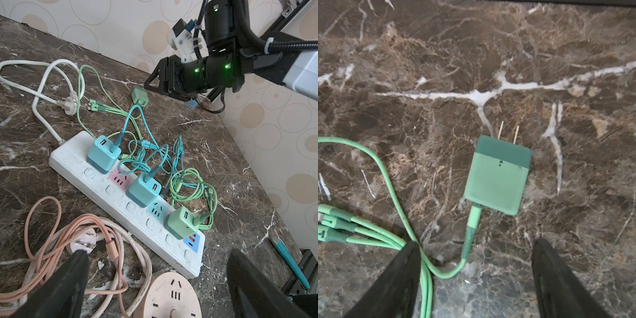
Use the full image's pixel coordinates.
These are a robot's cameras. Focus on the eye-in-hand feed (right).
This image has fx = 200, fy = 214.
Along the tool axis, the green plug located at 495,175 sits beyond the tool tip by 2.1 inches.
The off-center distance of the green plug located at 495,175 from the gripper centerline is 0.6 inches to the right.
